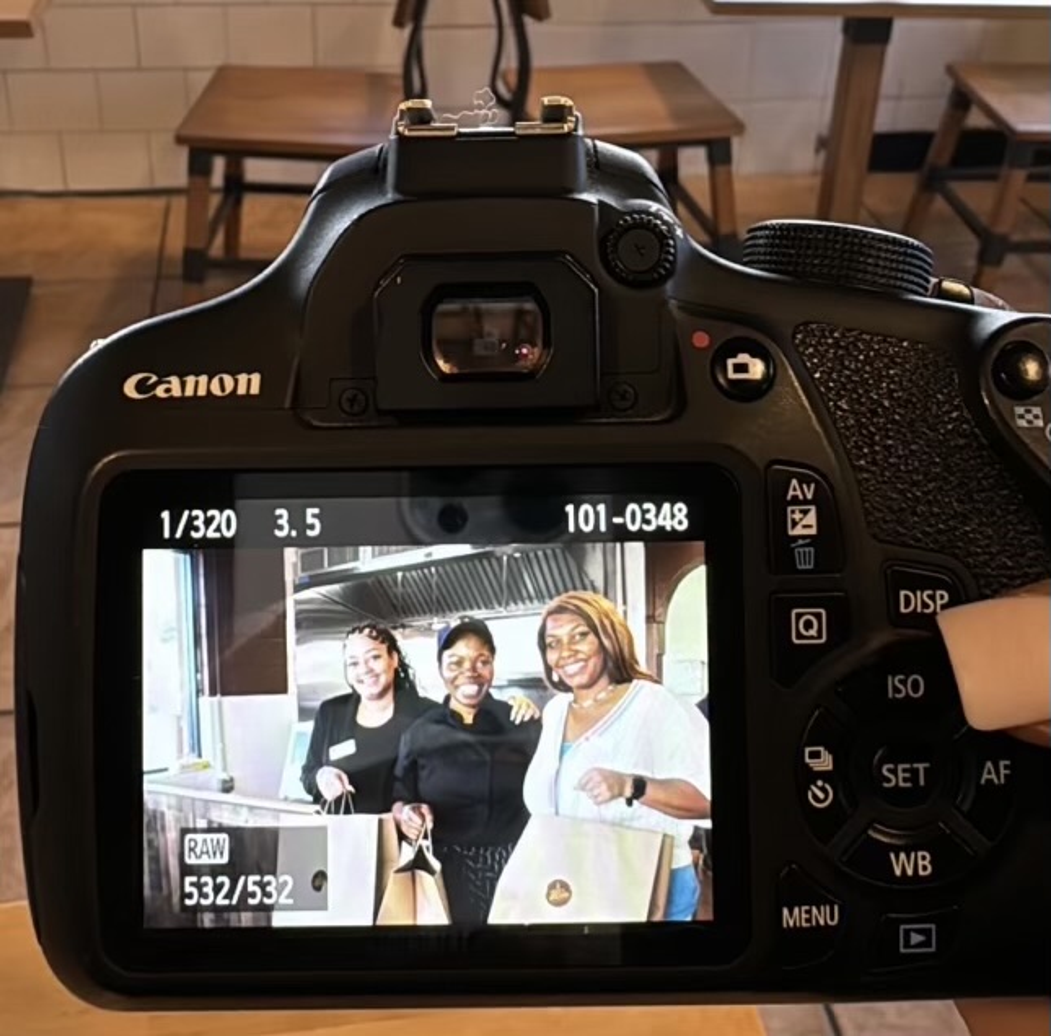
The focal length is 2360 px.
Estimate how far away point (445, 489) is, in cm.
25.2
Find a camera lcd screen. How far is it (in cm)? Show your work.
Location: (429, 709)
Edge pixels: (145, 714), (707, 704)
Span in pixels = sqrt((707 - 145)^2 + (714 - 704)^2) = 562 px
Physical span: about 6.1 cm
Depth = focal length * physical span / span in pixels = 2360 * 6.1 / 562 = 25.6 cm
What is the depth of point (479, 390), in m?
0.251
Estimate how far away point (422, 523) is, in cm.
25.3
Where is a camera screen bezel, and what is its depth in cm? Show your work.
Location: (406, 943)
Edge pixels: (98, 758), (748, 807)
Span in pixels = sqrt((748 - 98)^2 + (807 - 758)^2) = 652 px
Physical span: about 7.1 cm
Depth = focal length * physical span / span in pixels = 2360 * 7.1 / 652 = 25.7 cm
